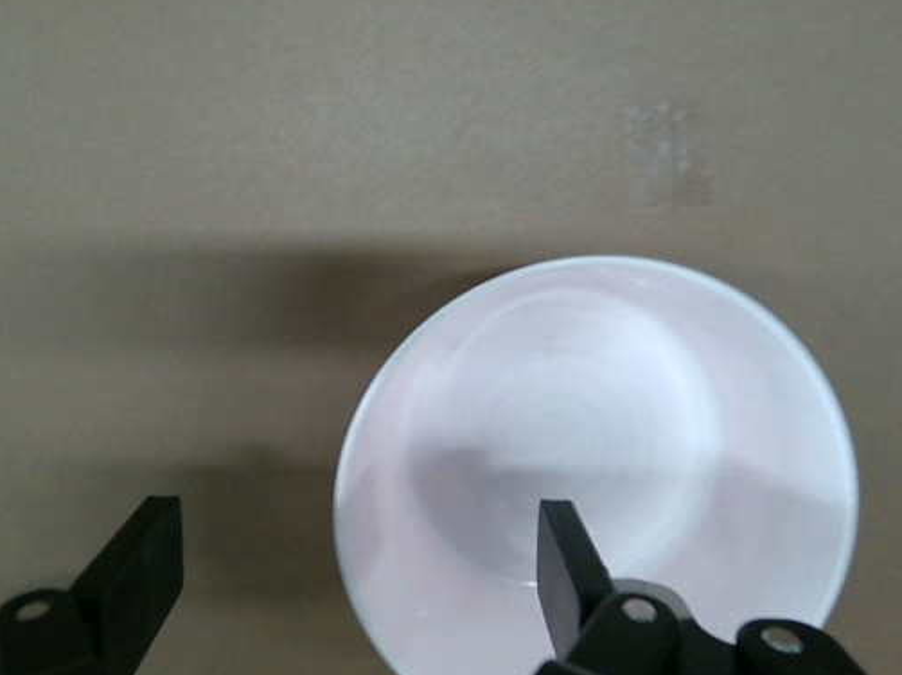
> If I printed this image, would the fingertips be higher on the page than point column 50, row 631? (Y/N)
Y
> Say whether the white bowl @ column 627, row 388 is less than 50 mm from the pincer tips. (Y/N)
N
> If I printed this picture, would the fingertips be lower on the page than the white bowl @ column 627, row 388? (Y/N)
Y
